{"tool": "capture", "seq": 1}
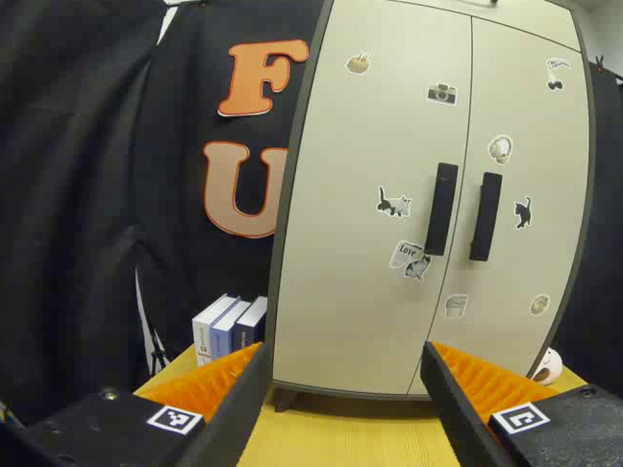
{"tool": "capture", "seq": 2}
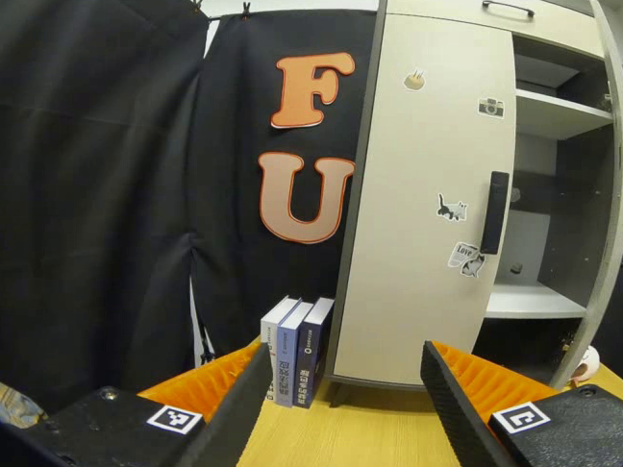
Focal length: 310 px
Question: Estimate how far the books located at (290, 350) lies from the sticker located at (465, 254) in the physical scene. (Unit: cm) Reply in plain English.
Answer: The distance from the sticker located at (465, 254) to the books located at (290, 350) is 39.8 centimetres.

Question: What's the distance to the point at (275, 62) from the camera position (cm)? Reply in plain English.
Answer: Looking through the camera, the point at (275, 62) is about 94.0 centimetres away.

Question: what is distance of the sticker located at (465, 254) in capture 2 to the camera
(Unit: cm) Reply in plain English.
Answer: From where the picture was taken, the sticker located at (465, 254) in capture 2 is about 46.8 centimetres away.

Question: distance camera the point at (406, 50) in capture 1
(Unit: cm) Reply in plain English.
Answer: Relative to the camera, the point at (406, 50) in capture 1 sits at a depth of 39.3 centimetres.

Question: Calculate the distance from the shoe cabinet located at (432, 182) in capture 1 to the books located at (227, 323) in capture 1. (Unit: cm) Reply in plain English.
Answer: The estimated distance from the books located at (227, 323) in capture 1 to the shoe cabinet located at (432, 182) in capture 1 is 45.8 centimetres.

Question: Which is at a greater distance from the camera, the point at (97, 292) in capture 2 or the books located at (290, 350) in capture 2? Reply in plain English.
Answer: Of the point at (97, 292) in capture 2 and the books located at (290, 350) in capture 2, the one farther from the camera is the point at (97, 292) in capture 2.

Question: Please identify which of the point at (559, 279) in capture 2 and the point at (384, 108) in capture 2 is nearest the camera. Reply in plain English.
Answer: Measured from the camera, the closer of the point at (559, 279) in capture 2 and the point at (384, 108) in capture 2 is the point at (384, 108) in capture 2.

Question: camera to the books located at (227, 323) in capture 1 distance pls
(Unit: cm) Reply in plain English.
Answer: The picture puts the books located at (227, 323) in capture 1 at a depth of 55.1 centimetres.

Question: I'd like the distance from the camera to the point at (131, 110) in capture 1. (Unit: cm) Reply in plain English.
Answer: The estimated depth of the point at (131, 110) in capture 1 from the camera is 81.7 centimetres.

